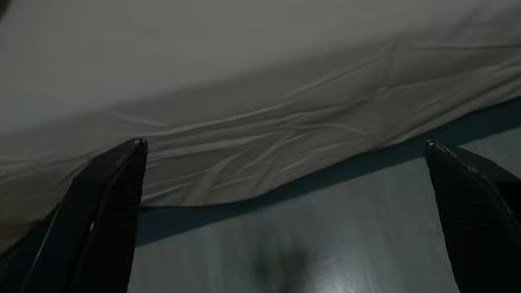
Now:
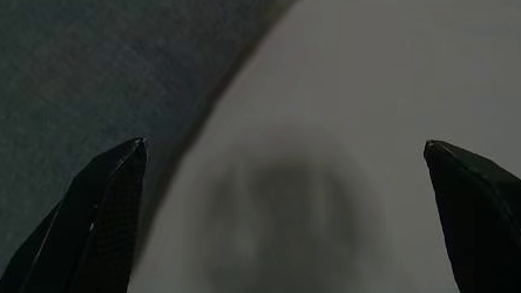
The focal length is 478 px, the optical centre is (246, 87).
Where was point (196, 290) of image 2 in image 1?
[24, 99]
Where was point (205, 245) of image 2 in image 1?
[27, 68]
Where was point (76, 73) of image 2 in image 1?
out of view
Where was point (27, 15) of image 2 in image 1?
out of view
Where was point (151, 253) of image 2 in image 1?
out of view
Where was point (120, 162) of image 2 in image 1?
on the gripper
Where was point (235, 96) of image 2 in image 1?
out of view
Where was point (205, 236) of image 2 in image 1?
[26, 63]
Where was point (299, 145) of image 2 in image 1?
out of view
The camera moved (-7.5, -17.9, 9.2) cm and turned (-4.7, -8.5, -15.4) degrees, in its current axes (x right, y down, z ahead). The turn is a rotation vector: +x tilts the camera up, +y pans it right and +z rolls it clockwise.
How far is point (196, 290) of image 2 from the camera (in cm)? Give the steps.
Match in image 1: (24, 99)
Lens distortion: small
Corrected for the turn = (24, 99) rotated by (4.7, 8.5, 15.4) degrees = (113, 13)
Parallax in y = 13 − 290 = -277 px
Pixels from centre = 13 − 87 = -74 px
Depth = (focal length × move down − pixels from centre × move ahead) ÷ parallax = (478 × (-17.9) − (-74) × 9.2) ÷ (-277) = (-8556.2 − (-680.8)) ÷ (-277) = -7875.4 ÷ (-277) = 28.4 cm
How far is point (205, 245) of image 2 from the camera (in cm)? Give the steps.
Match in image 1: (27, 68)
Lens distortion: small
Corrected for the turn = (27, 68) rotated by (4.7, 8.5, 15.4) degrees = (122, -15)
Parallax in y = -15 − 245 = -260 px
Pixels from centre = -15 − 87 = -102 px
Depth = (focal length × move down − pixels from centre × move ahead) ÷ parallax = (478 × (-17.9) − (-102) × 9.2) ÷ (-260) = (-8556.2 − (-938.4)) ÷ (-260) = -7617.8 ÷ (-260) = 29.3 cm
